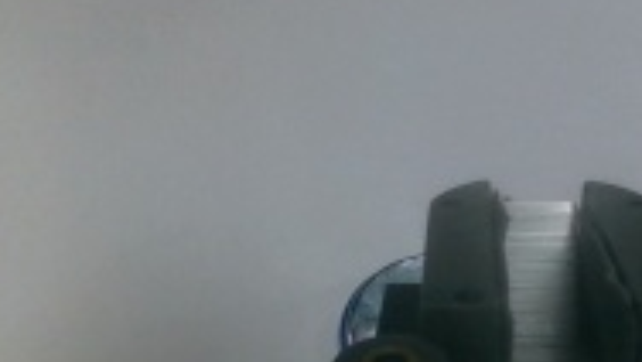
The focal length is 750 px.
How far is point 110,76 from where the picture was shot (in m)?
0.212

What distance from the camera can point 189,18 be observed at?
0.721 ft

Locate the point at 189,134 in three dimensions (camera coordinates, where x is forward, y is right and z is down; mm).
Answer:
(198, -32, -11)

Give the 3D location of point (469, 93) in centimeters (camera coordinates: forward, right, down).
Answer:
(18.9, 3.9, -2.3)

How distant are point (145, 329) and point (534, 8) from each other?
0.425 ft

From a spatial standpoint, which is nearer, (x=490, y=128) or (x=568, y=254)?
(x=568, y=254)

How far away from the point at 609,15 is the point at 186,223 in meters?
0.124

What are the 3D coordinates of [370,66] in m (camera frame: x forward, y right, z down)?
(0.200, 0.014, -0.030)

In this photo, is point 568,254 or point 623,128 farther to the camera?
point 623,128

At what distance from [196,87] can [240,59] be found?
0.045ft

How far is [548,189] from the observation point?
0.171 meters

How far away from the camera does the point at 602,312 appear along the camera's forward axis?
0.080 metres

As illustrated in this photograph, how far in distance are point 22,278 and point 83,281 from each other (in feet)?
0.047

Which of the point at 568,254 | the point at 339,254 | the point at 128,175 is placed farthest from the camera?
the point at 128,175

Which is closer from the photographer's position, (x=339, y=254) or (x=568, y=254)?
(x=568, y=254)

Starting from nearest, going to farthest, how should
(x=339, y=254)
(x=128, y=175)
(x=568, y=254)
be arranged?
(x=568, y=254)
(x=339, y=254)
(x=128, y=175)

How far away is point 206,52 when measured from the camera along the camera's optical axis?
8.33 inches

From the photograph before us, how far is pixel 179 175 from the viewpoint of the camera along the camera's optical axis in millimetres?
191

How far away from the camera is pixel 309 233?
176 millimetres

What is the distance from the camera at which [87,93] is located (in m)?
0.211

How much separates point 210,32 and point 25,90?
1.95 inches

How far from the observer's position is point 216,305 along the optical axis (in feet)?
0.561

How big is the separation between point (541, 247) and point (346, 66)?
0.372 feet
